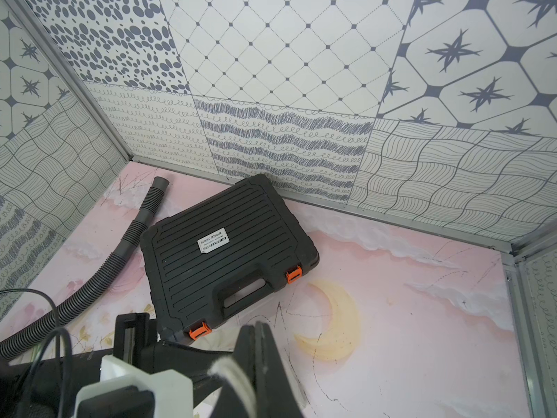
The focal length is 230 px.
closer one (the grey corrugated hose at pixel (x=124, y=250), the black ribbed case at pixel (x=225, y=253)): the black ribbed case
